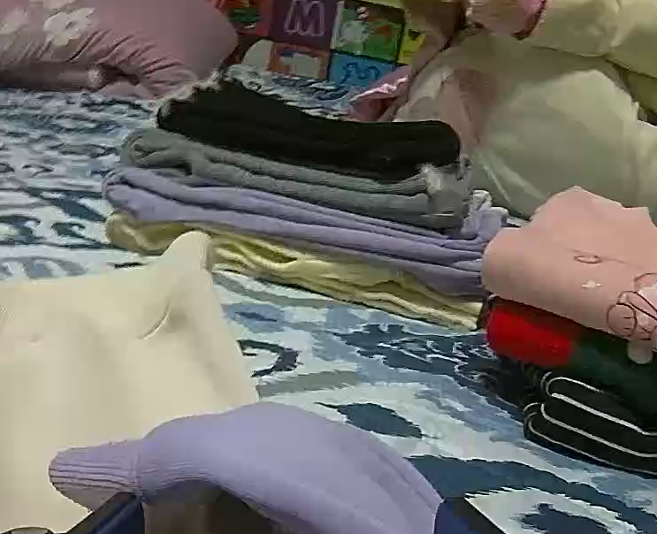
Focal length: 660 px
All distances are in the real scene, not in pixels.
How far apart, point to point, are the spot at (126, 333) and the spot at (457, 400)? Taking depth into account, the spot at (126, 333) and the spot at (457, 400) are 177 millimetres apart.
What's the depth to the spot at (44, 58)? The distance from the camera to the spot at (44, 58) is 1207 millimetres.
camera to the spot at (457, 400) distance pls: The camera depth at the spot at (457, 400) is 345 millimetres.
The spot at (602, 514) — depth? The distance between the lens and the spot at (602, 514) is 265 millimetres.
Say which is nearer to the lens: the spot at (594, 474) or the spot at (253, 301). Depth-wise, of the spot at (594, 474) and the spot at (253, 301), the nearer is the spot at (594, 474).
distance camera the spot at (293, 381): From the look of it, the spot at (293, 381) is 329 millimetres from the camera.
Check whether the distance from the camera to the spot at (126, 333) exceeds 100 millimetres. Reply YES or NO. YES
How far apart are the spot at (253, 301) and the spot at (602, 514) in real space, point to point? The vector from the spot at (253, 301) to the spot at (602, 514) has a length of 248 millimetres.
